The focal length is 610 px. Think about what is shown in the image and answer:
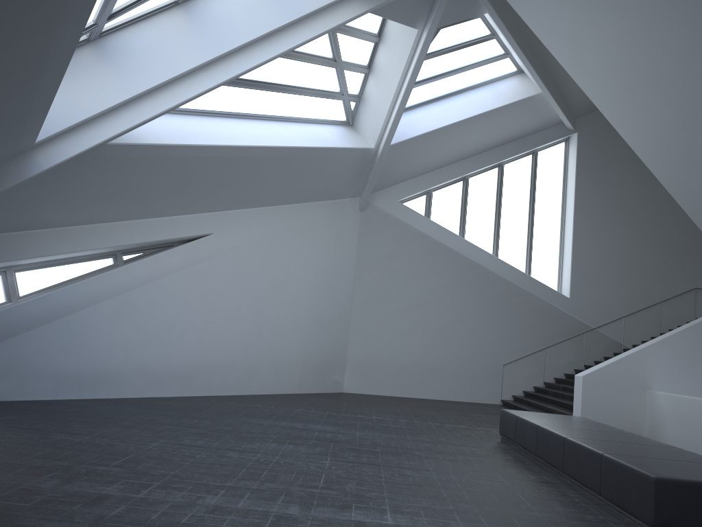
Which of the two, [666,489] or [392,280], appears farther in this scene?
[392,280]

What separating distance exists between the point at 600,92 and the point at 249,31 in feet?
25.1

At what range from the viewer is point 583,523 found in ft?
18.8

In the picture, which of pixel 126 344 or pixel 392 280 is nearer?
pixel 126 344

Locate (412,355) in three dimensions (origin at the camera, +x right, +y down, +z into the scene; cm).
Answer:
(191, 285, 1896)

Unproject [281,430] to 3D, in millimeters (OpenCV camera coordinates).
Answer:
(-1102, 2644, 9630)

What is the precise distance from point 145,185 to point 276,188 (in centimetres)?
401

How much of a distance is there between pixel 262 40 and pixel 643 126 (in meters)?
8.12

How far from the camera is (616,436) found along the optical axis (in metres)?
8.20

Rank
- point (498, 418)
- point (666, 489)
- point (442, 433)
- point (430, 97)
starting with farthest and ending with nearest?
point (430, 97), point (498, 418), point (442, 433), point (666, 489)

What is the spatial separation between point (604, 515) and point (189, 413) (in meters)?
6.96

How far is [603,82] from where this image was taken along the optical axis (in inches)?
500

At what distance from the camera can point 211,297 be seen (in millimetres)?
13724

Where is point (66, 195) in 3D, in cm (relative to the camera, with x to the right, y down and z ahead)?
(-496, -118, 1061)

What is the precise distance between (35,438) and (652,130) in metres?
12.4

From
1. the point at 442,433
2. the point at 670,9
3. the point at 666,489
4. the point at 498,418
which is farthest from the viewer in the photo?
the point at 498,418

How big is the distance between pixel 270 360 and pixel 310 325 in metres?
1.84

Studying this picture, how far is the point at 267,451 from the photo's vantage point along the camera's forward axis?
7795 millimetres

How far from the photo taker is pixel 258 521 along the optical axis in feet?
15.8

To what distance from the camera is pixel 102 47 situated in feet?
31.3

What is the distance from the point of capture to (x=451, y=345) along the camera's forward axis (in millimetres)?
19332

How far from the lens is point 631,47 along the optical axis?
10705 millimetres

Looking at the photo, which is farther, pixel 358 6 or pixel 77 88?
pixel 358 6
